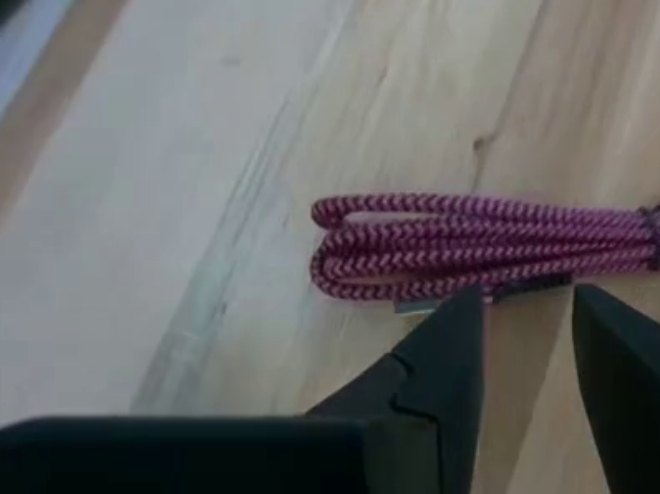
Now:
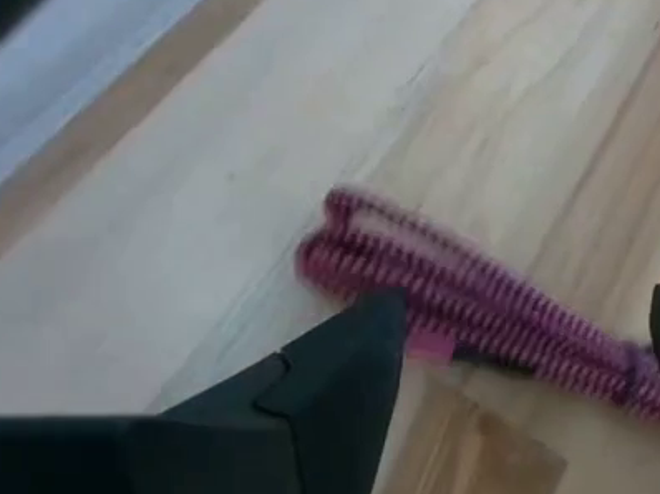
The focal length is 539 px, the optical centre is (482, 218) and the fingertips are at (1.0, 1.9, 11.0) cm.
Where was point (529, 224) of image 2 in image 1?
[485, 97]
